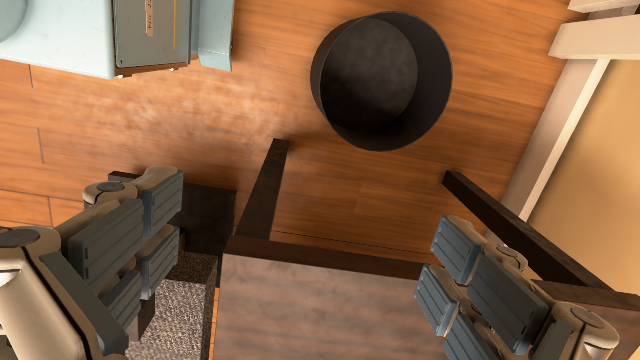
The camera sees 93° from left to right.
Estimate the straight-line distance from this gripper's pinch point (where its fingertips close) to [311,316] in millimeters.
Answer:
394

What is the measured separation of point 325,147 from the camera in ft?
3.773

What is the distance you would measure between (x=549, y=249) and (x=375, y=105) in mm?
668

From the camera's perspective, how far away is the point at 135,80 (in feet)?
3.392

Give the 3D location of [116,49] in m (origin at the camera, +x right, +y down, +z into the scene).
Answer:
(-0.318, -0.204, 0.473)

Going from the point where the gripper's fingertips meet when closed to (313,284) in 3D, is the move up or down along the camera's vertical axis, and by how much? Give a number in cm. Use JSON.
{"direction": "down", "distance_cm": 13.3}

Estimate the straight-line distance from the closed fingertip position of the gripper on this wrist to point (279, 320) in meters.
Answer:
0.402

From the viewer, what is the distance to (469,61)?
1052 millimetres

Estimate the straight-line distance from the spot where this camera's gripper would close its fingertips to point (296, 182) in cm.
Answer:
105.8

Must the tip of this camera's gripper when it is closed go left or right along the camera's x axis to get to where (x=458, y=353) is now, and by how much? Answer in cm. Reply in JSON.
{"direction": "right", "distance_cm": 5.9}

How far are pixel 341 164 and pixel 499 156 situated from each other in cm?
62.4

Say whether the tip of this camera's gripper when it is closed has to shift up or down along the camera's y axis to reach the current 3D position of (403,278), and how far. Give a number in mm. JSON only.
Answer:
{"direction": "down", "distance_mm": 124}

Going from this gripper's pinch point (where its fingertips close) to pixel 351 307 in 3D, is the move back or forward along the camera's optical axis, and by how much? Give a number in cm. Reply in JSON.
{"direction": "forward", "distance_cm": 33.9}

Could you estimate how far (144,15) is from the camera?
20.98 inches

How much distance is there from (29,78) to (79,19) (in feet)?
2.847

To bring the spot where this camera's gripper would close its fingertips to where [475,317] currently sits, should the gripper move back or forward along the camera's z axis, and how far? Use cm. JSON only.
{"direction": "back", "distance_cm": 2.5}

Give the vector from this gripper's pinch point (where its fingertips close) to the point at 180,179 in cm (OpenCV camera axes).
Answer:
(-5.4, -2.8, -1.8)

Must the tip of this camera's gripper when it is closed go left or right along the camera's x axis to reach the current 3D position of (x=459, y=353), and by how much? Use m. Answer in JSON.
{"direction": "right", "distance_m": 0.059}

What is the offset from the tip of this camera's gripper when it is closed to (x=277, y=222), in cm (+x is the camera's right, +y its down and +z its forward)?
(-17.3, 15.0, 111.9)

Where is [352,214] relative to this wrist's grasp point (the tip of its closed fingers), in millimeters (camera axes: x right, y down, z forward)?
(141, 116, 1119)
